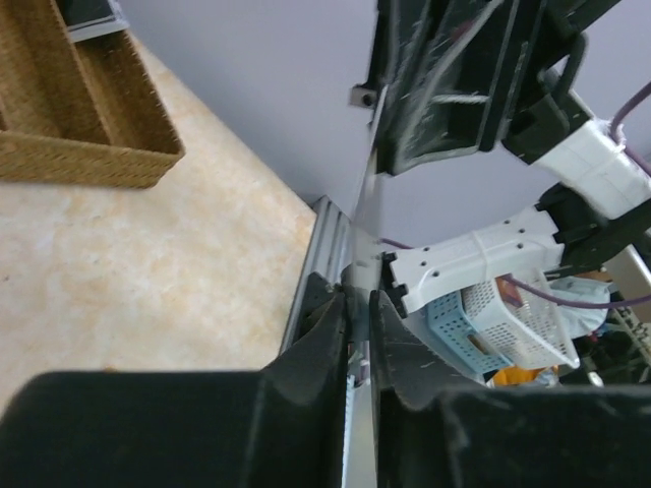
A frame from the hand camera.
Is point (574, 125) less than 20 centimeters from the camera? no
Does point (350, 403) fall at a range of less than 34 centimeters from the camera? no
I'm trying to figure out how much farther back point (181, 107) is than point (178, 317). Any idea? With point (178, 317) set to zero depth, point (181, 107) sits at 18.8 centimeters.
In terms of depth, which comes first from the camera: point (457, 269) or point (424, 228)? From the camera's viewpoint, the closer of point (457, 269) and point (424, 228) is point (457, 269).
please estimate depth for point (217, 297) Measured from the camera, point (217, 297) is 51.2 centimeters away.
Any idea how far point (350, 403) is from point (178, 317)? The 3D distance between point (350, 403) and point (178, 317) comes to 26.0 centimeters.
